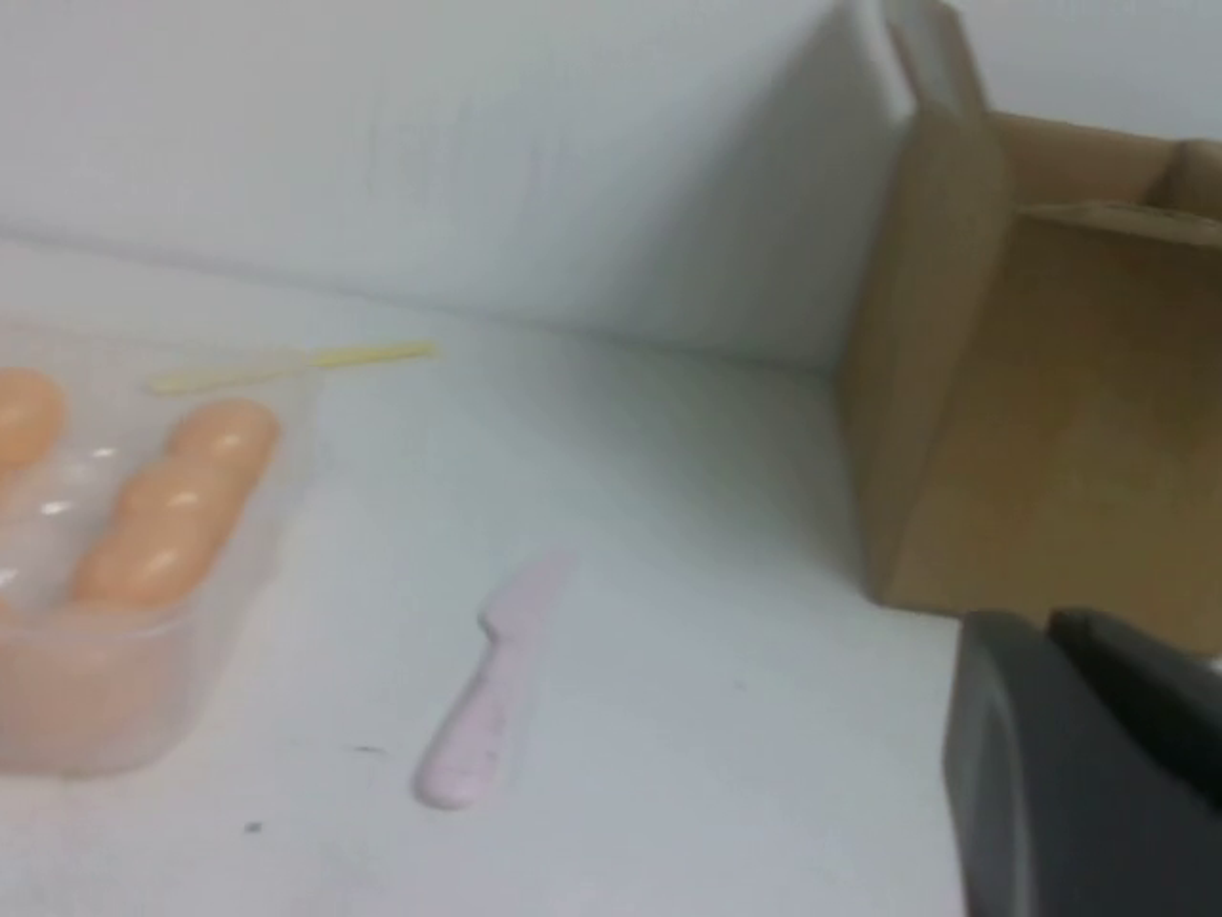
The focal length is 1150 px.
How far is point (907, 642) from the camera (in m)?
0.475
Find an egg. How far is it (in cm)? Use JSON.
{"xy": [31, 400], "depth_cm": 49.0}
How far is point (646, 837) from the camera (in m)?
0.359
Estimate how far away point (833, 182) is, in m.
0.689
